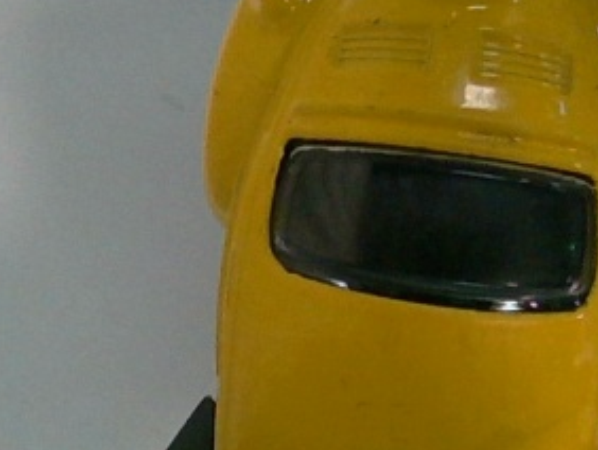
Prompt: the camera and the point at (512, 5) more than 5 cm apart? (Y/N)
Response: Y

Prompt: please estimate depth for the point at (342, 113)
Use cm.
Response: 7

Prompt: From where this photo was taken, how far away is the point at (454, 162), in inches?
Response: 3

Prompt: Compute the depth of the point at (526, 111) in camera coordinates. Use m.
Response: 0.07

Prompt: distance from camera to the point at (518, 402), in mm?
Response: 70

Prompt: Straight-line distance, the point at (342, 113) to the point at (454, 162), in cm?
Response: 1

